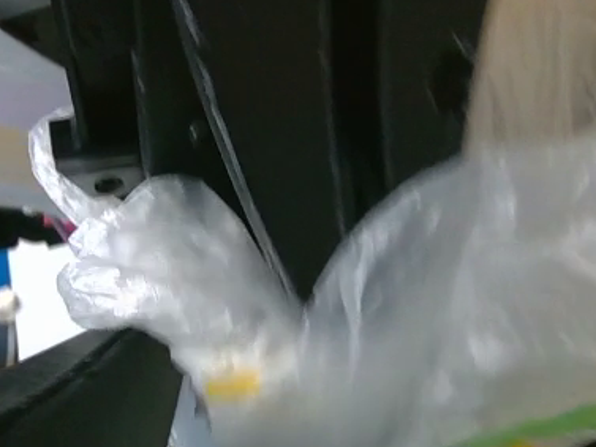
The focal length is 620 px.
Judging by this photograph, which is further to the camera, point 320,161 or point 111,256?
point 111,256

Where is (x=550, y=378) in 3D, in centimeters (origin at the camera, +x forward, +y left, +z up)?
(7.2, -3.0, -1.8)

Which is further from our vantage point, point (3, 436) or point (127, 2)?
point (127, 2)

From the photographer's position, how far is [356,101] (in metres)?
0.085

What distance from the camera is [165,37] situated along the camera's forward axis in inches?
3.67

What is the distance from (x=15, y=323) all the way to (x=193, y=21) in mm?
2869

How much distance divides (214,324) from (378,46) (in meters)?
0.047

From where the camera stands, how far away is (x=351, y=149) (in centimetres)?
8.7

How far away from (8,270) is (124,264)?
2.943 metres

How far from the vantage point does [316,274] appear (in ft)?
0.293

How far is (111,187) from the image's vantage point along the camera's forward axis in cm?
13.2

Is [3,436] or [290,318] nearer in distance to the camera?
[3,436]

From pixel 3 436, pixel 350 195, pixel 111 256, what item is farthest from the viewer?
pixel 111 256

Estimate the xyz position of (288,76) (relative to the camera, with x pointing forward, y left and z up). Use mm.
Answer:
(80, 1, 19)

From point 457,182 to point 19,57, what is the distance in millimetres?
189

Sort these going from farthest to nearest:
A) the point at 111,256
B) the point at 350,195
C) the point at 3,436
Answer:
the point at 111,256, the point at 350,195, the point at 3,436

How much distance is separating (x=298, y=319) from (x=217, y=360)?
1.4 centimetres

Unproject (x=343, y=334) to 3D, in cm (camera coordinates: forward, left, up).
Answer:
(8.6, -0.6, -1.5)

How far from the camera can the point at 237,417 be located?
0.089m

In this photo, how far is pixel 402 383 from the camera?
0.081 m

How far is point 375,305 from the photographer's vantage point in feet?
0.282

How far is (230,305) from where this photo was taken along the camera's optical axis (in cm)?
9.5
